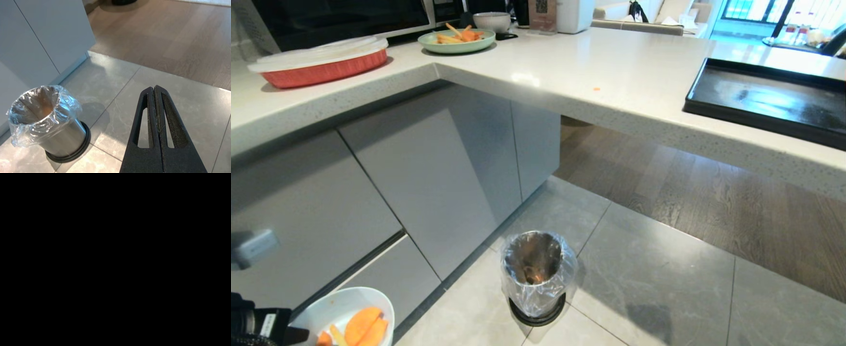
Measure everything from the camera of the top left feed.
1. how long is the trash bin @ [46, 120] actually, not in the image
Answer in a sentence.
Judging from the image, the trash bin @ [46, 120] is about 0.345 m long.
